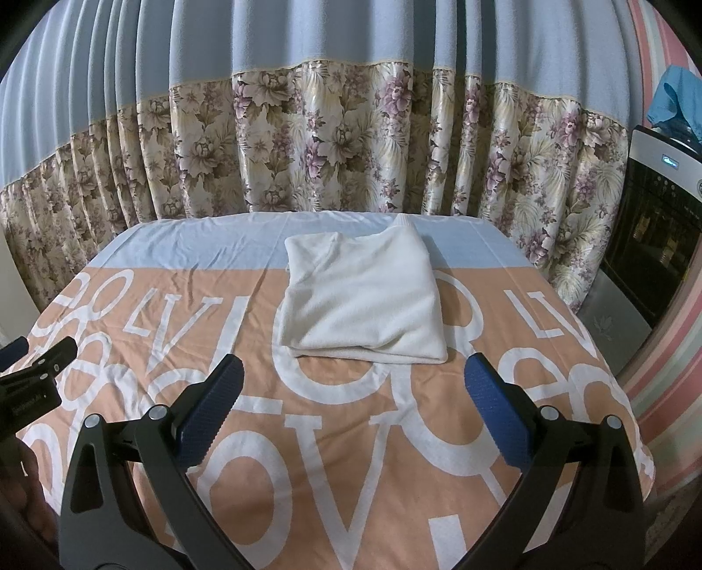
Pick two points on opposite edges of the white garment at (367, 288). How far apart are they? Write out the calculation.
Actual span ≈ 18.2 cm
Edge pixels: (287, 288), (437, 288)
Span in pixels = 437 - 287 = 150 px
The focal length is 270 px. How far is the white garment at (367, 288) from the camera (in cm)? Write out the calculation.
Distance = focal length * actual span / span in pixels = 270 * 18.2 / 150 = 32.8 cm
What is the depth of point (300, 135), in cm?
72.1
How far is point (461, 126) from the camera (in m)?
0.651
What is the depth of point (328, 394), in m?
0.257
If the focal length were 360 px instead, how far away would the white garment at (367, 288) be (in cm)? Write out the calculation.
Distance = focal length * actual span / span in pixels = 360 * 18.2 / 150 = 43.7 cm
